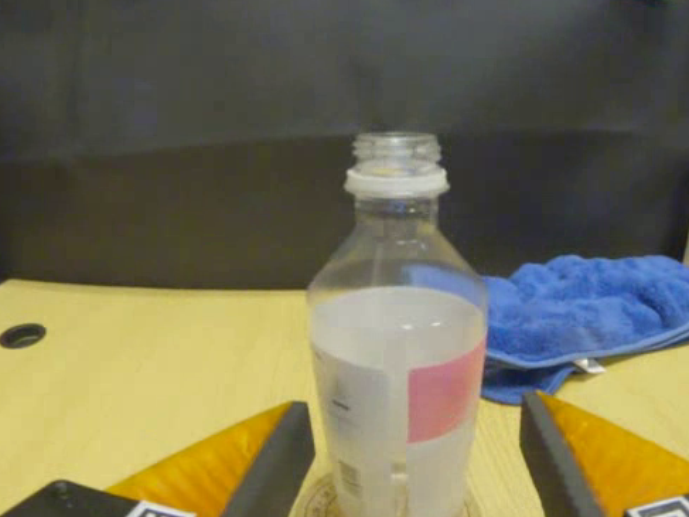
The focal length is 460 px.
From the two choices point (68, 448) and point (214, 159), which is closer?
point (68, 448)

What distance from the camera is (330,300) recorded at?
13.3 cm

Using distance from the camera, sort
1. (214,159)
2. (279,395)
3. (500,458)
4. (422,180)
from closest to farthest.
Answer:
1. (422,180)
2. (500,458)
3. (279,395)
4. (214,159)

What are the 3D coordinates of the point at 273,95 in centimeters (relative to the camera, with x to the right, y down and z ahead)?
(-6.9, -16.7, 38.8)

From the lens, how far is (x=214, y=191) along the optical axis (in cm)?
43.1

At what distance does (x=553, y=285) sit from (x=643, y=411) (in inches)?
6.33

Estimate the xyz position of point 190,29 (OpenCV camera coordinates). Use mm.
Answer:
(-155, -238, 361)

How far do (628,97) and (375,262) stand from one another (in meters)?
0.416

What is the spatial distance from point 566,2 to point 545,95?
116 millimetres

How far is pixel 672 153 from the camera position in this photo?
402mm

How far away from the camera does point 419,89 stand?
1.252ft

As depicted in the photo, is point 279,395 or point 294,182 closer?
point 279,395

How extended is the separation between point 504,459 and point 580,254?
0.314 meters

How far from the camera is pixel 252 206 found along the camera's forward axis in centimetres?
43.6

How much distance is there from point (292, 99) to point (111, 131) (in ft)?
0.643

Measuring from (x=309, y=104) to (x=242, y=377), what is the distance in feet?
0.894

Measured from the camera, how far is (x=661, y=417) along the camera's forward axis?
0.232 m

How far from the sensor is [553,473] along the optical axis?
0.102m

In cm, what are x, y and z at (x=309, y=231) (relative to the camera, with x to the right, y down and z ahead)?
(-3.5, -3.0, 44.6)

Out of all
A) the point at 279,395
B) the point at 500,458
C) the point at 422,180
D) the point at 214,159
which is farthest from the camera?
the point at 214,159

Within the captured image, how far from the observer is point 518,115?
0.390 metres

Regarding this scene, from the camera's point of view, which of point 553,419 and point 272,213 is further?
point 272,213

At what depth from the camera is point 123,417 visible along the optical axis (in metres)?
0.282
